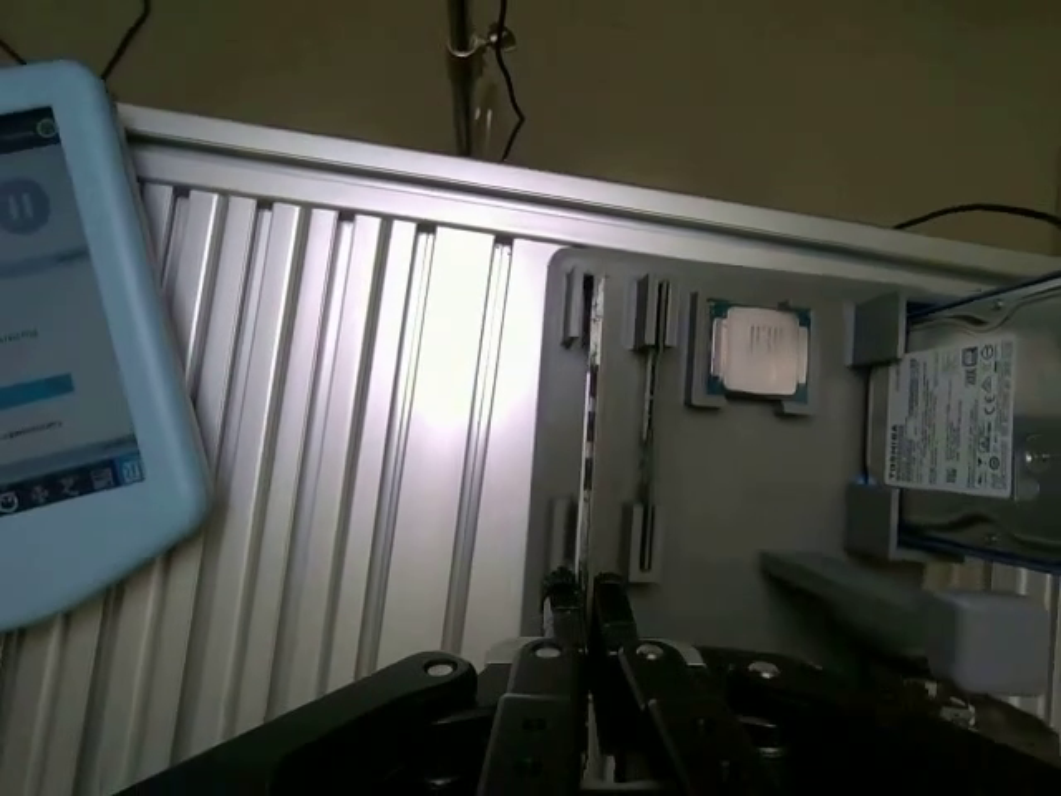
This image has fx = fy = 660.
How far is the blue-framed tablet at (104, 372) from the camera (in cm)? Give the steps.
Physical span ≈ 20.9 cm
Endpoints: (104, 90), (104, 586)
Span in pixels = 586 - 90 = 496 px
Distance = focal length × physical span / span in pixels = 660 × 20.9 / 496 = 27.8 cm
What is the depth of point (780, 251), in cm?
34.6
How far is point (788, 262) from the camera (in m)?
0.343
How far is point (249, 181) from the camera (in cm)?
31.7
